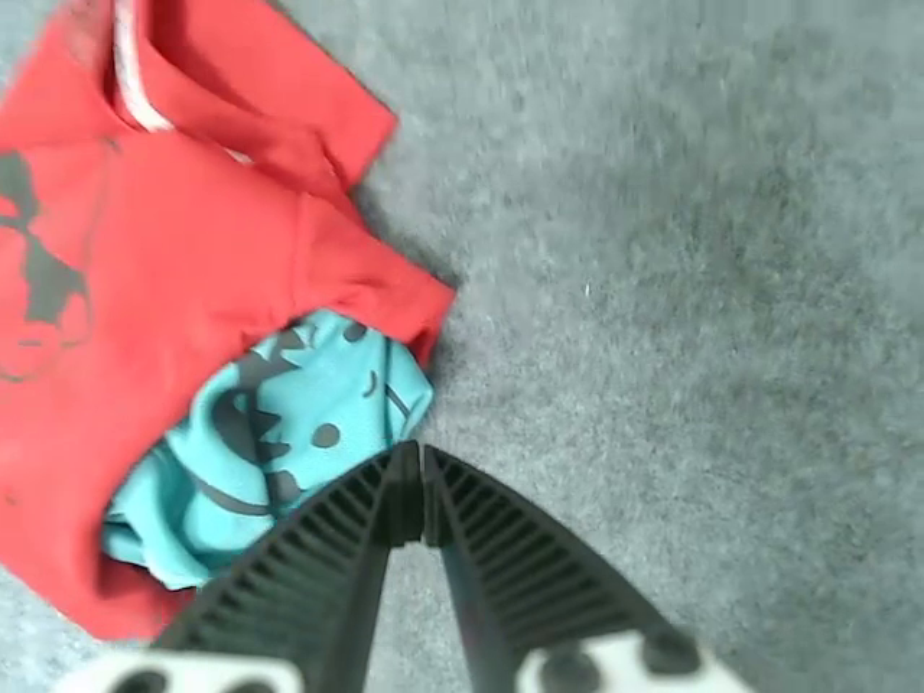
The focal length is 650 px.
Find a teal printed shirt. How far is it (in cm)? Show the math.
Pixel: (296, 419)
Edges: (107, 552), (398, 343)
Span in the image = √((398 - 107)² + (552 - 343)²) = 358 px
Real span ≈ 12.5 cm
Depth = focal length · real span / span in the image = 650 · 12.5 / 358 = 22.7 cm
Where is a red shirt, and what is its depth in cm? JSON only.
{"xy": [145, 289], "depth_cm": 23.2}
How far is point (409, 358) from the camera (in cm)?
24.8
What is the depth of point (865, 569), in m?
0.26
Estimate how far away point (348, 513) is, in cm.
10.9
